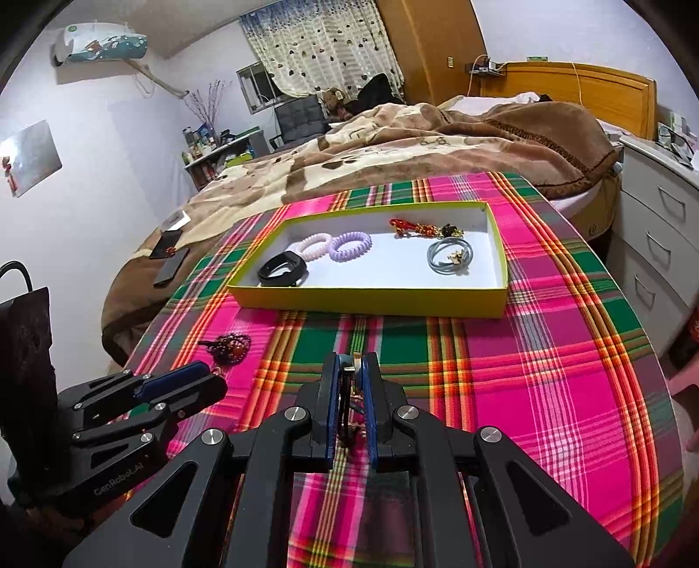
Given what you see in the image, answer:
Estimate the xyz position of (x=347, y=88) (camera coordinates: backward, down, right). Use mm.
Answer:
(-2061, -1994, 1)

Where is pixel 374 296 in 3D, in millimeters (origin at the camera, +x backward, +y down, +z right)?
(-220, 3, 22)

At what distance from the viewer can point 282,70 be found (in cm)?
187.7

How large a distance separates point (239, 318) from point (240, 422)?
13.2 cm

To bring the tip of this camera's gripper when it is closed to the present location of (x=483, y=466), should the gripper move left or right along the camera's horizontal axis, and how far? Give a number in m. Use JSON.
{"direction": "right", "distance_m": 0.036}

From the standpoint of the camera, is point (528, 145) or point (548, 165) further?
point (528, 145)

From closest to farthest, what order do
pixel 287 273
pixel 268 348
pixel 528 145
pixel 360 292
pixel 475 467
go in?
pixel 475 467 < pixel 360 292 < pixel 268 348 < pixel 287 273 < pixel 528 145

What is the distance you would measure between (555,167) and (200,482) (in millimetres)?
846

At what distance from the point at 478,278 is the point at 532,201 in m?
0.210

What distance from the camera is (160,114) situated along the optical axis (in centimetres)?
161.0

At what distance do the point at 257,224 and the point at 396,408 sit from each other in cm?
49.2

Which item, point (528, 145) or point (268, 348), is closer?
point (268, 348)

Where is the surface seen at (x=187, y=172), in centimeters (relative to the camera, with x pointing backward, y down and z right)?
(-207.2, -116.1, -154.7)

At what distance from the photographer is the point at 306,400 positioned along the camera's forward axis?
0.091 m

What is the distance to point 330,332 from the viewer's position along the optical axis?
0.777ft

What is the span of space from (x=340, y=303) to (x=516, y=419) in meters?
0.171

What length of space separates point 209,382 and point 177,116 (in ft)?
9.850

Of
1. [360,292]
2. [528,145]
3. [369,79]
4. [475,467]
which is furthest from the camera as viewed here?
[369,79]

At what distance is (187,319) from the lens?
31.8 centimetres

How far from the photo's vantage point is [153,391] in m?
0.135

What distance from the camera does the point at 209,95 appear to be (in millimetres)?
1942

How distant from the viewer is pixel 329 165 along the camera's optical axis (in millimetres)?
856

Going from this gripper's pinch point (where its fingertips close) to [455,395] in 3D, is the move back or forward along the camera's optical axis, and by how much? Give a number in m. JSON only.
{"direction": "forward", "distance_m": 0.032}

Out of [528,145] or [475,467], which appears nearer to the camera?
[475,467]

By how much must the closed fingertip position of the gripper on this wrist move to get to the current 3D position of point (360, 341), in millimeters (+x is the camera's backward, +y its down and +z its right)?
(-90, 4, 9)

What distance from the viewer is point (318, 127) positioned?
2.128 metres

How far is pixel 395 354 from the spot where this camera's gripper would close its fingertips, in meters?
0.081
